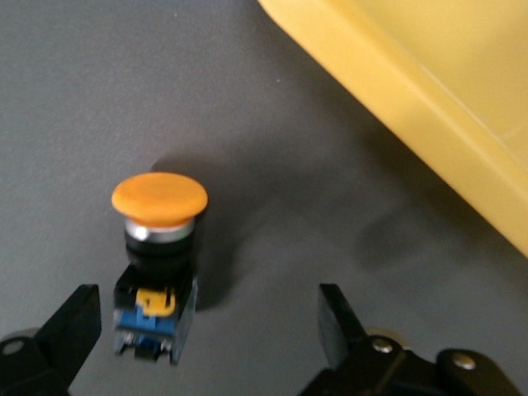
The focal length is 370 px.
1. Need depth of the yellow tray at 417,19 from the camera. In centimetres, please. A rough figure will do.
~14cm
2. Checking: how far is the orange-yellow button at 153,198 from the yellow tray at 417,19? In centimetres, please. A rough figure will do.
~12cm
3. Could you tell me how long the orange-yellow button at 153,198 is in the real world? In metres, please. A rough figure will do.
~0.04m
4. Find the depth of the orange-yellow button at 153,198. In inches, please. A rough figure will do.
~6in
